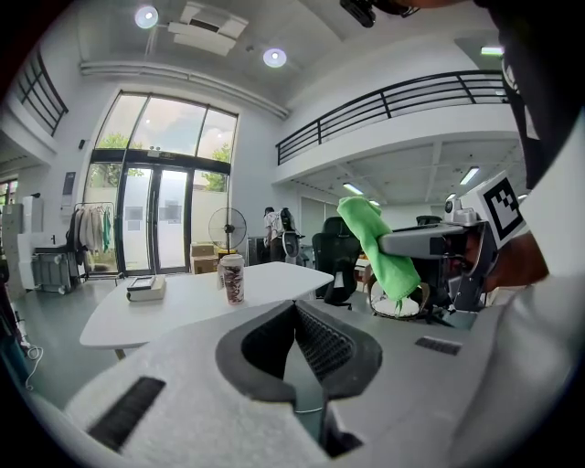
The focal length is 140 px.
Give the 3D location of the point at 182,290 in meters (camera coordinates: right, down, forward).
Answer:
(-0.536, 0.284, 0.540)

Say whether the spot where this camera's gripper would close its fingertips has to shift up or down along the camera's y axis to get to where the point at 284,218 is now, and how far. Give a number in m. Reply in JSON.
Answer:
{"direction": "up", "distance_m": 0.319}

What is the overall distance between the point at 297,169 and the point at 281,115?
2.427 m

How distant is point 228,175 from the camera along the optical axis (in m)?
3.335

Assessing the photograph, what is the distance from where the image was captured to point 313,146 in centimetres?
309.7

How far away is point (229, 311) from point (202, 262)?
7.779 feet

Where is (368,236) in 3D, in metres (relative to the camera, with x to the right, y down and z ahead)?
(0.094, 0.005, 0.157)

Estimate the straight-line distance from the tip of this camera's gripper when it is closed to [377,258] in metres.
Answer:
0.106

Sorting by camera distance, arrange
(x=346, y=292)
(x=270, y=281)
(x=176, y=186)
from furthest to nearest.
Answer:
(x=176, y=186) → (x=346, y=292) → (x=270, y=281)

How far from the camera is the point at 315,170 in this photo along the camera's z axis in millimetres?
3097

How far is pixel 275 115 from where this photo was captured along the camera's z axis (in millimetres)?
3869

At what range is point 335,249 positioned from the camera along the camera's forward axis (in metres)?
1.231

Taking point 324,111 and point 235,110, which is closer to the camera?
point 324,111

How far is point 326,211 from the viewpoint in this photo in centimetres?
590.3

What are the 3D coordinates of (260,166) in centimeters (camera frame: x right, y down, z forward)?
(-91.5, -187.5, 366.9)

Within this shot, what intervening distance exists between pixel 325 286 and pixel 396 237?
140.8cm

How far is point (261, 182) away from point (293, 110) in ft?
8.923

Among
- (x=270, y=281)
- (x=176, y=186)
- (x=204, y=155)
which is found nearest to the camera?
(x=270, y=281)

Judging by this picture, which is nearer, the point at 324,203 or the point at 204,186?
the point at 204,186

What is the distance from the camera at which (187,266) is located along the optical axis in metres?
2.757

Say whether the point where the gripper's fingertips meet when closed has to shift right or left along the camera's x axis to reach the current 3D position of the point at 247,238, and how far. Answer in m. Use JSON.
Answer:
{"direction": "left", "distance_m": 1.054}

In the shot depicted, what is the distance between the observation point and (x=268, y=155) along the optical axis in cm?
382.2

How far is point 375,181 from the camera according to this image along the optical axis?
3.839m

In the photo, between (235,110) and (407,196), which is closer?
(235,110)

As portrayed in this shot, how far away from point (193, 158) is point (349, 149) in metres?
3.495

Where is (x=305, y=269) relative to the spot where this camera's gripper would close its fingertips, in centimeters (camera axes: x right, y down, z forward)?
(9.5, 22.7, 91.5)

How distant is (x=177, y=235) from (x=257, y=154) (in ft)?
9.803
